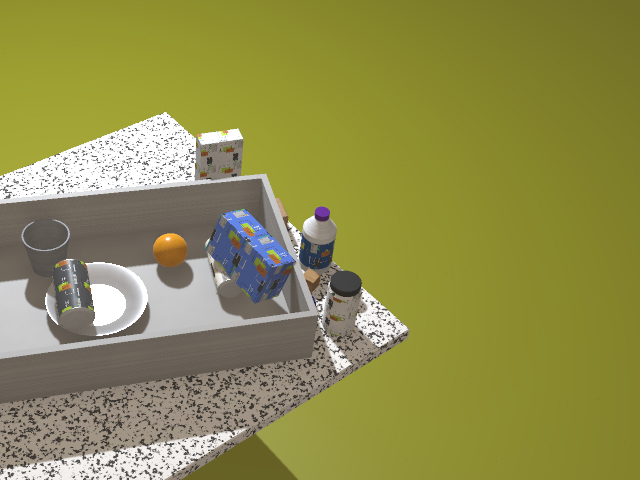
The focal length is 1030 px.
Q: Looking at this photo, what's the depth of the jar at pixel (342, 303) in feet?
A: 6.3
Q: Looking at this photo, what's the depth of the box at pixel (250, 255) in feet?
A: 6.4
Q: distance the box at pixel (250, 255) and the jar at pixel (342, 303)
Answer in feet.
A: 0.6
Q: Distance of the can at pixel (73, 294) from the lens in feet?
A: 6.2
